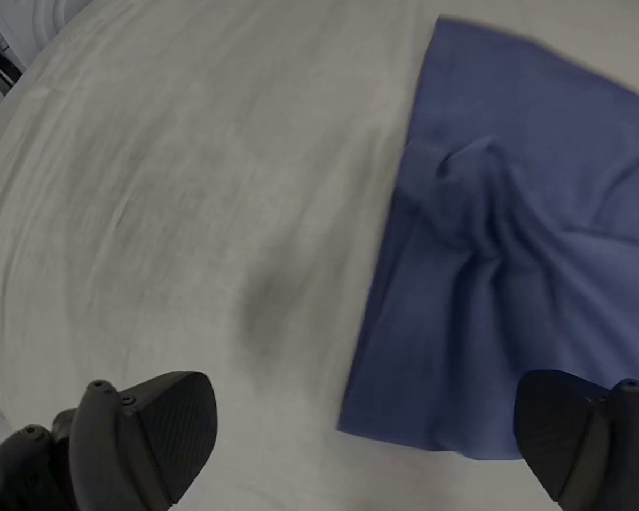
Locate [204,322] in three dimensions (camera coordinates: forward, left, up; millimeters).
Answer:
(154, 62, -36)

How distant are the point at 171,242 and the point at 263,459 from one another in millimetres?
130

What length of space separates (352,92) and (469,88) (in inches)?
3.35

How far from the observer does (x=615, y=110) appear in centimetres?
14.9

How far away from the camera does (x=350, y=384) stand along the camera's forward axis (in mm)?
135

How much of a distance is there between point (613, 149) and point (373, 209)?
0.191m

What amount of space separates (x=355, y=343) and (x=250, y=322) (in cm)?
5.4

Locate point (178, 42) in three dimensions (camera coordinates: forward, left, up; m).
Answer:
(0.257, 0.165, 0.225)

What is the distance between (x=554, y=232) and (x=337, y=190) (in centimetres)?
12.6

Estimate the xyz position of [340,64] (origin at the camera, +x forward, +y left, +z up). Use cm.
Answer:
(20.2, -1.2, 14.6)

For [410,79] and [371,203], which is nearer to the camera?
[371,203]

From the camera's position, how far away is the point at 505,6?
0.219 metres

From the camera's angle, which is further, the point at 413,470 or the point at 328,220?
the point at 328,220

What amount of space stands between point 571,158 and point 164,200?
271 mm

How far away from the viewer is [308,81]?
20.0cm

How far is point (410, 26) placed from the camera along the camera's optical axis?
0.695 feet

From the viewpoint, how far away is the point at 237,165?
0.602 feet

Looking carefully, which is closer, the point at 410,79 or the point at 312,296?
the point at 312,296

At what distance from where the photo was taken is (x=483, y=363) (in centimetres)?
12.4

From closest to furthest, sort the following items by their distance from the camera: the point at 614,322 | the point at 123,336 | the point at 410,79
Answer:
the point at 614,322 → the point at 123,336 → the point at 410,79

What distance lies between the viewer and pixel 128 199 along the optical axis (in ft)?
0.624

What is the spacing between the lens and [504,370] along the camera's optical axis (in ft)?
0.395

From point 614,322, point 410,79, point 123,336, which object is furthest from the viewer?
point 410,79
